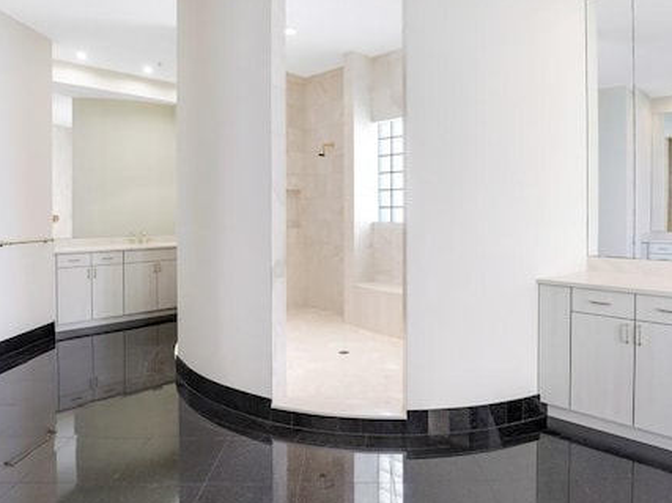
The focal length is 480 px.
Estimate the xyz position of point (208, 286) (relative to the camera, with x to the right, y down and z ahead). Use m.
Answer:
(-0.90, 0.24, 3.51)

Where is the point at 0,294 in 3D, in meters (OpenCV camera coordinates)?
(-2.99, 0.37, 4.54)

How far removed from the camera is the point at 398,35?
4.67 meters

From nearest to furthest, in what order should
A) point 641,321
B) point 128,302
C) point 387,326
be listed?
point 641,321 → point 387,326 → point 128,302

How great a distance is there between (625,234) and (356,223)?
2847mm

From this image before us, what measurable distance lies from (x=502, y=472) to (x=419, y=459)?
436mm

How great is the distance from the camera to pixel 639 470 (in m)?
2.51

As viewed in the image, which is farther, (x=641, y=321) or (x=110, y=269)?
(x=110, y=269)

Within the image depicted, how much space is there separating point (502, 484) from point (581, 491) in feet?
1.20

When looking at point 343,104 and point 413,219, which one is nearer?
point 413,219

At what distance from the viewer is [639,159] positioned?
10.7ft

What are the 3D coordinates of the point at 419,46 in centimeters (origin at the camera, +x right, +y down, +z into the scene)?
(50, -122, 277)

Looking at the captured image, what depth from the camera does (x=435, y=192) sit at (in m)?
2.85

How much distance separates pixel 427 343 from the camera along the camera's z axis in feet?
9.57

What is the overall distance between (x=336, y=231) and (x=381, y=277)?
812 mm

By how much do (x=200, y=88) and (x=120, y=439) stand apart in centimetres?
235

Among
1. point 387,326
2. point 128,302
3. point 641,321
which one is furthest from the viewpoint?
point 128,302

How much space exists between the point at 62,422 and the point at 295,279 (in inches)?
132

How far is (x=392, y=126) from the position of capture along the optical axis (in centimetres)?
555

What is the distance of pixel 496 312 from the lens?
2.98 metres

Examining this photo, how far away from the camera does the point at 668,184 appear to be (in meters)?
3.17

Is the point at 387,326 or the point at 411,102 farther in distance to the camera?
the point at 387,326

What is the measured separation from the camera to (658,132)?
318 cm
